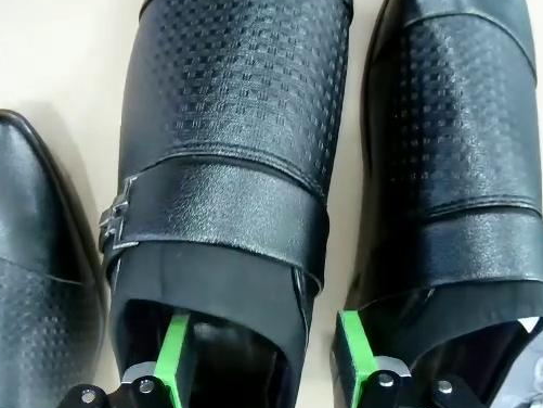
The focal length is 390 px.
In camera coordinates, the outer shoe at x=467, y=115 has a depth of 12.6 cm.
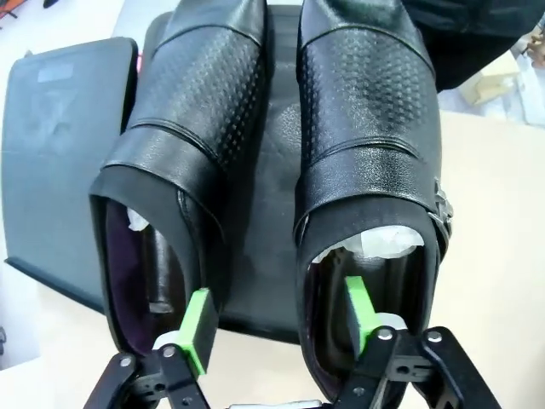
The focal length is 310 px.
In camera coordinates, the low black stand at x=51, y=153 has a depth of 24.4 cm.
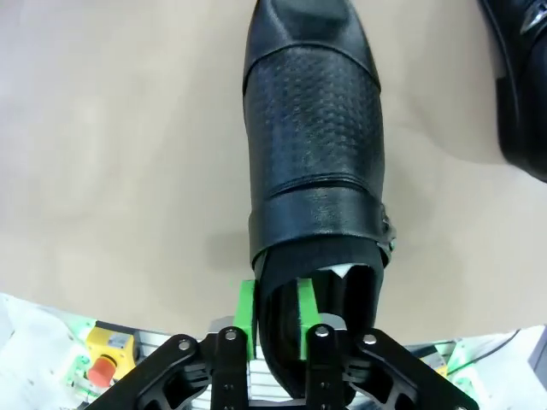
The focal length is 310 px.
In camera coordinates, the black leather shoe at x=312, y=128 has a depth of 14.4 cm.
